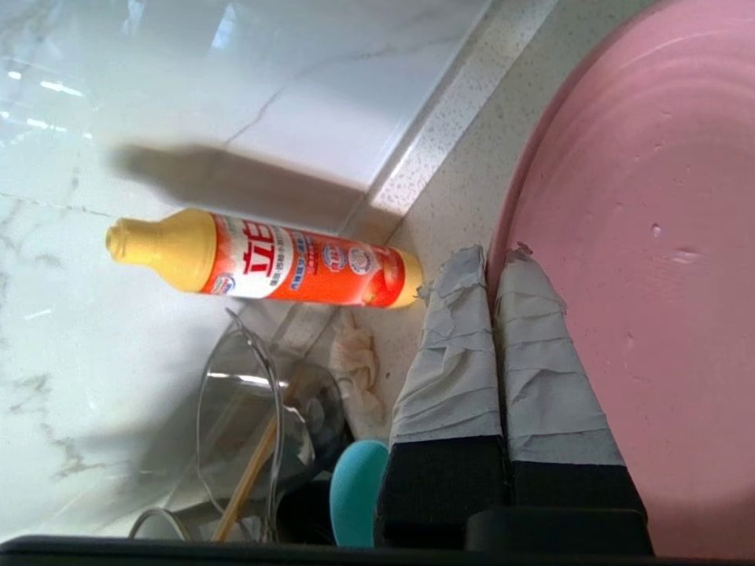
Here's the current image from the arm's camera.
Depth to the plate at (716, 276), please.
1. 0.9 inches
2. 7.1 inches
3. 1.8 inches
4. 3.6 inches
2
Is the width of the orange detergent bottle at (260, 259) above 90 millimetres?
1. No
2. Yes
1
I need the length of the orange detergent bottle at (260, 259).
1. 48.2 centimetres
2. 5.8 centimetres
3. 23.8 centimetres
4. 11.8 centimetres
3
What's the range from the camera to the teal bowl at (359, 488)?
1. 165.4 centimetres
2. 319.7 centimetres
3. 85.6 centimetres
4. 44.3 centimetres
4
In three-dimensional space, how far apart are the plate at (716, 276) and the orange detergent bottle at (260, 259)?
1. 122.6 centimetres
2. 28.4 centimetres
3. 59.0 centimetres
2
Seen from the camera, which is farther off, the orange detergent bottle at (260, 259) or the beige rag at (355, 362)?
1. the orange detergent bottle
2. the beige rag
2
